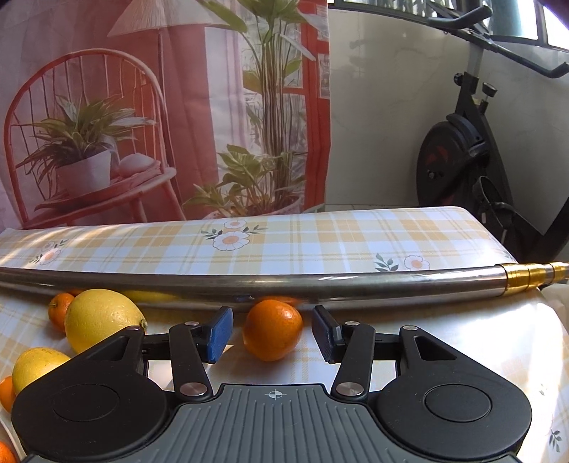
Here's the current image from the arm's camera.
(1) Should a centred tool travel towards or away from the left side of the frame to grab the lemon @ (x=95, y=314)?
Solution: towards
(2) Which side, left or right, should the arm veer to deliberately nudge the lemon @ (x=95, y=314)?
Solution: left
